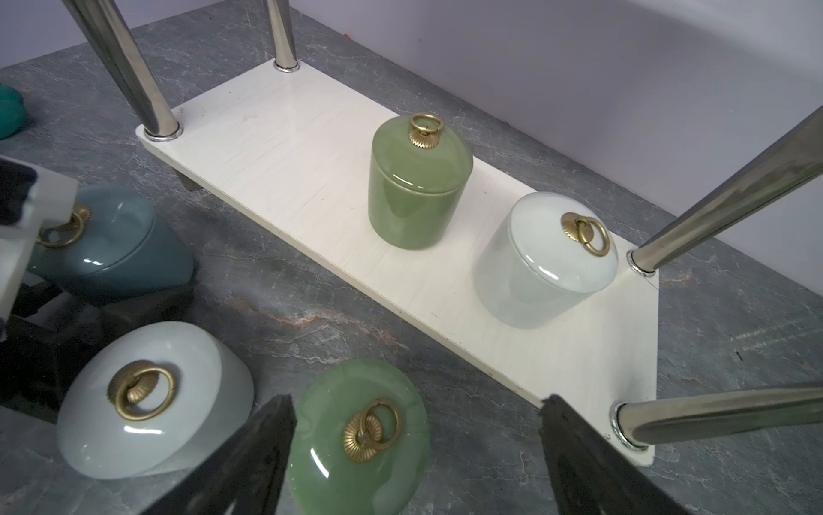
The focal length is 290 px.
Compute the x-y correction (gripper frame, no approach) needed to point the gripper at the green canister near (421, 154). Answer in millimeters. right by 4 millimeters, up by 55 millimeters
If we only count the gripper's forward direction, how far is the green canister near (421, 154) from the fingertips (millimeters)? 139 millimeters
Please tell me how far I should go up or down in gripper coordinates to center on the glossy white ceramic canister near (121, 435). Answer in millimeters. down by 53 millimeters
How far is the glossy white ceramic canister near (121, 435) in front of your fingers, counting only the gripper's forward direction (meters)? 0.026 meters
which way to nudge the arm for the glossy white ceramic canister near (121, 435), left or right left
